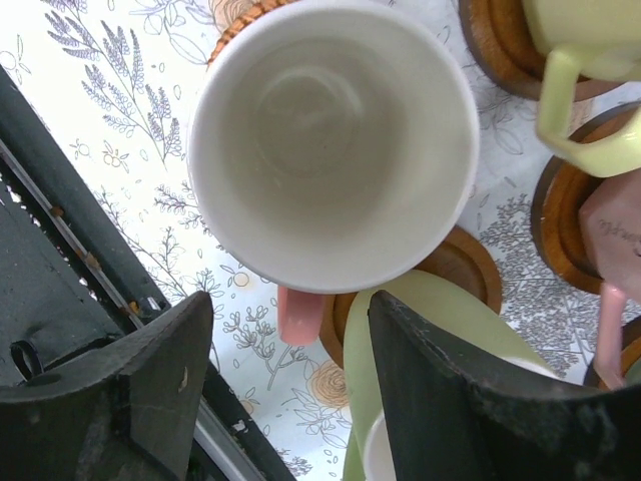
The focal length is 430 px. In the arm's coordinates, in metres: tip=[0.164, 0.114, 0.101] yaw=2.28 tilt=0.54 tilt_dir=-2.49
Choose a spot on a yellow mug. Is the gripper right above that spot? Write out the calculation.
Yellow mug: pixel (620, 40)
Spot straight below the gripper: (286, 220)
Gap right in the picture ≈ 0.109 m
Gap up in the picture ≈ 0.083 m
Picture right, in the arm's axes = (cos(yaw), sin(yaw)) = (cos(2.28), sin(2.28)) = (-0.651, 0.759)
Picture up, in the arm's axes = (-sin(yaw), cos(yaw)) = (-0.759, -0.651)
Move = gap right × picture right + gap up × picture up = 0.109 × (-0.651, 0.759) + 0.083 × (-0.759, -0.651) = (-0.134, 0.029) m
Goal = tip + move = (0.164, 0.114) + (-0.134, 0.029) = (0.030, 0.143) m
Length of the move = √((-0.134)² + 0.029²) = 0.137 m
Lined up (within 0.02 m)? 0.137 ≥ 0.02, so no
